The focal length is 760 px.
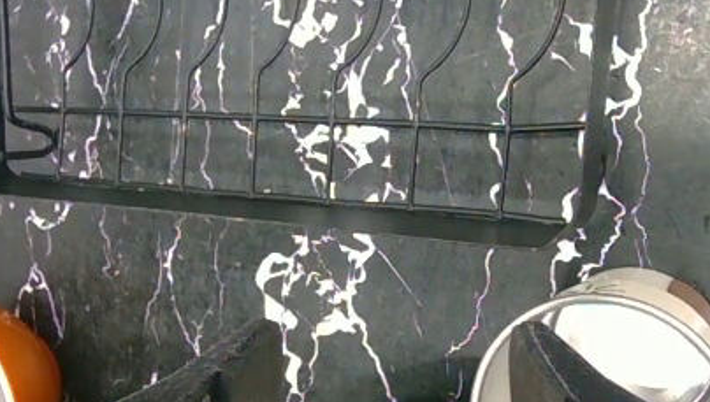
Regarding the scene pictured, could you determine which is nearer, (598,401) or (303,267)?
(598,401)

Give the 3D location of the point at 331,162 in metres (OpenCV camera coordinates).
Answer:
(-0.009, -0.016, 0.333)

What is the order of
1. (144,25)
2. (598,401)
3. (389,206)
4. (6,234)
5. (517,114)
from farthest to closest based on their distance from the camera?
(6,234) → (144,25) → (389,206) → (517,114) → (598,401)

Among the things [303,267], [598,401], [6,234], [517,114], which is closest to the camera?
[598,401]

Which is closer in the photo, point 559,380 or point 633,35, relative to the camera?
point 559,380

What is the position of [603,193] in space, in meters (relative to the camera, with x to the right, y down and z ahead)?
(0.095, -0.003, 0.283)

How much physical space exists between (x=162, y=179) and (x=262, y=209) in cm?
5.9

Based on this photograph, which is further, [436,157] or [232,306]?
[232,306]

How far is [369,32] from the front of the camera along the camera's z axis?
31.9 cm

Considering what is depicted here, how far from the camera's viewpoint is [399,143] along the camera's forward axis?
0.319 meters

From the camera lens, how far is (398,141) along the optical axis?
0.319 meters

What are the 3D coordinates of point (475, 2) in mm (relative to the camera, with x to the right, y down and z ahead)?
(48, -77, 299)

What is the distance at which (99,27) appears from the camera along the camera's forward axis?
15.07 inches

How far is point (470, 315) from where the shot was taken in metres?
0.312

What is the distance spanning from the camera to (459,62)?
304 millimetres

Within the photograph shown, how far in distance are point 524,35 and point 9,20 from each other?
26.7 centimetres

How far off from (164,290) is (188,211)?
0.153 ft

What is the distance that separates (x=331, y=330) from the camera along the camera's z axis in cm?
34.3

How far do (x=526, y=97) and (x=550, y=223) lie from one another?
0.164 ft

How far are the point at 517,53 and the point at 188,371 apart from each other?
0.707 feet

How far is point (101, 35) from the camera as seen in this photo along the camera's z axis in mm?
383

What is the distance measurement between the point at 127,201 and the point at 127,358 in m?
0.083

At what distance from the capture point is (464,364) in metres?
0.315
